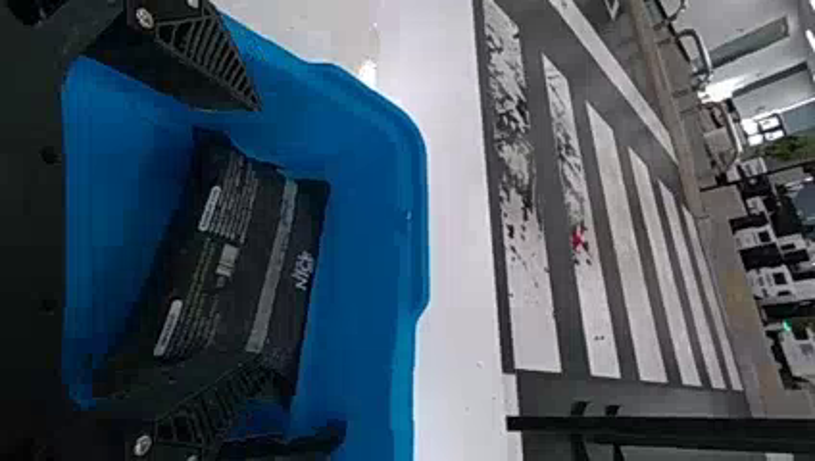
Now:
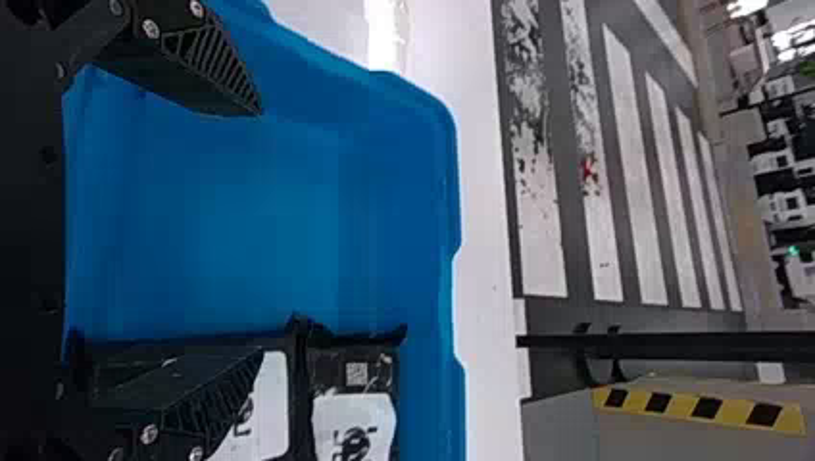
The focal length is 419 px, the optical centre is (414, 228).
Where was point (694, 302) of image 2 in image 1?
[694, 380]
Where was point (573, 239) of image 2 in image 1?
[566, 309]
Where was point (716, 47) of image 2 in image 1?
[691, 128]
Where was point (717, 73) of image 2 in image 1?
[695, 152]
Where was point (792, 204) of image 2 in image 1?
[780, 279]
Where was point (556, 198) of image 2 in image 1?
[547, 267]
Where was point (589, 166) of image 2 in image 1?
[579, 234]
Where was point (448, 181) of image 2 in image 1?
[415, 215]
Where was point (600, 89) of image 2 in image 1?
[587, 160]
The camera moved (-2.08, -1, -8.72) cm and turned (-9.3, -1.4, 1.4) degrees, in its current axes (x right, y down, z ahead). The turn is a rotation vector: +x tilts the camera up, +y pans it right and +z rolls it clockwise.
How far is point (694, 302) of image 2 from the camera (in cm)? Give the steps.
Match in image 1: (694, 380)
Lens distortion: small
With the camera's turn undone = (694, 380) rotated by (9.3, 1.4, -1.4) degrees = (699, 302)
Parallax in x = 699 - 694 = 5 px, too small to triangulate
Estimated depth ≈ 363.4 cm
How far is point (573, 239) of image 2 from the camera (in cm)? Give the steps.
Match in image 1: (566, 309)
Lens distortion: small
With the camera's turn undone = (566, 309) rotated by (9.3, 1.4, -1.4) degrees = (576, 237)
Parallax in x = 576 - 573 = 3 px, too small to triangulate
Estimated depth ≈ 226.4 cm
